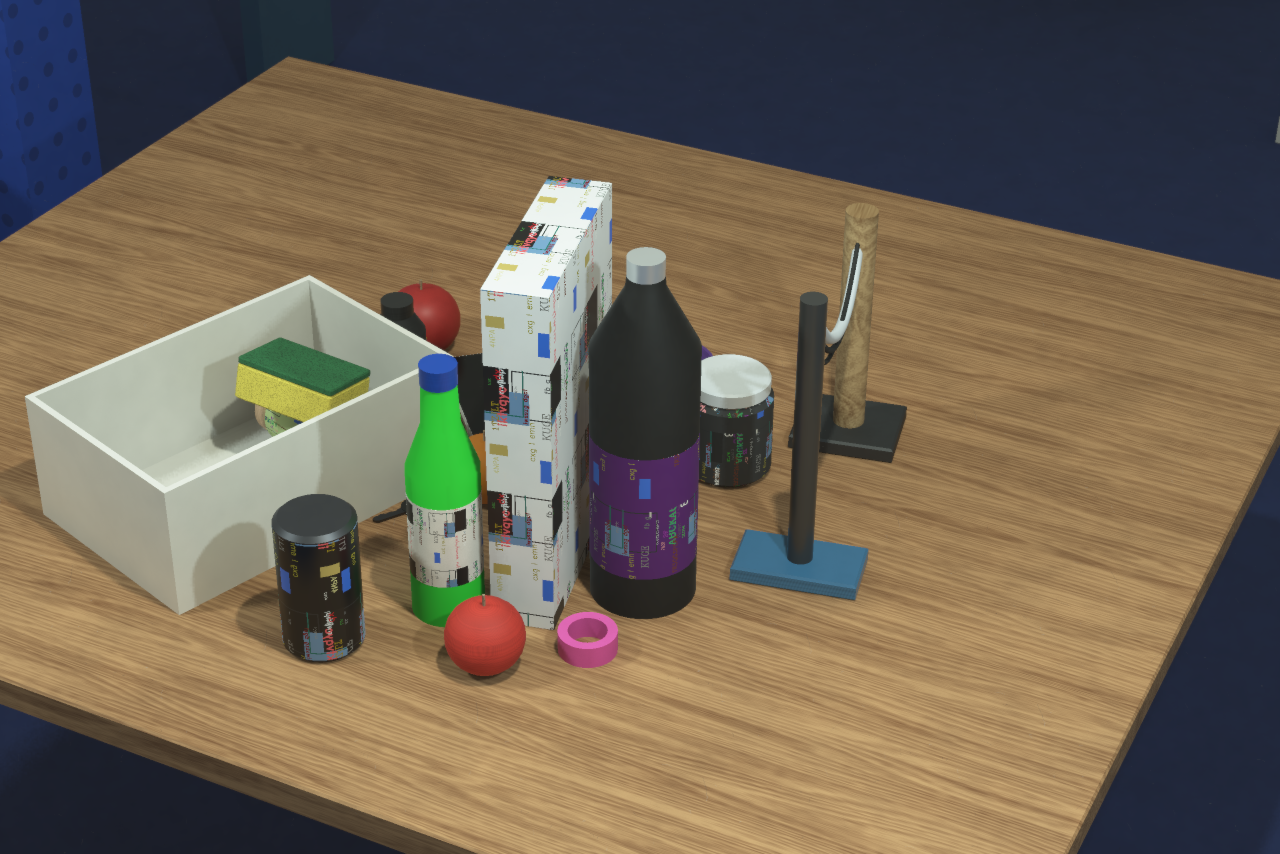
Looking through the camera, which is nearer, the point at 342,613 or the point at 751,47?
the point at 342,613

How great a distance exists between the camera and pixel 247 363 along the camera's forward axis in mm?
2018

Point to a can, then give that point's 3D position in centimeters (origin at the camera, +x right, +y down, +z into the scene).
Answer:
[319,577], at (-24.7, 11.6, 180.1)

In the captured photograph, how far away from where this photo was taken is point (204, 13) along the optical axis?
449.9 centimetres

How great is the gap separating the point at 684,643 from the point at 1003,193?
216.3 cm

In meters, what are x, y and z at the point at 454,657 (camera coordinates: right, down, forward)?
(-0.144, 0.179, 1.816)

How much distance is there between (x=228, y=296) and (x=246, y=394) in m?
0.336

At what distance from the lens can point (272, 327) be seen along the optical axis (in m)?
2.117

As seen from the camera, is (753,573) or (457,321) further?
(457,321)

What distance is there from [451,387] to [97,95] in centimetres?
259.3

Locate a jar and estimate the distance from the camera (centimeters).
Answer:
(735, 421), 201.7 centimeters

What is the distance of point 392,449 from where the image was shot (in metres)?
2.005

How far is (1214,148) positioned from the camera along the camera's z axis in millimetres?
4033

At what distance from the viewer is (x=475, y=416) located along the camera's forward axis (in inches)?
84.29

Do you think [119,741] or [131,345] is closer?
[119,741]

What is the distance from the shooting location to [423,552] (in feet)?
6.084

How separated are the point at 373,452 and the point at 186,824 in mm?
776

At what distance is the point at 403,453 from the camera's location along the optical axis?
6.618 feet

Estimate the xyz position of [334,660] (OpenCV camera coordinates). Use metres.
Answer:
(-0.242, 0.185, 1.851)
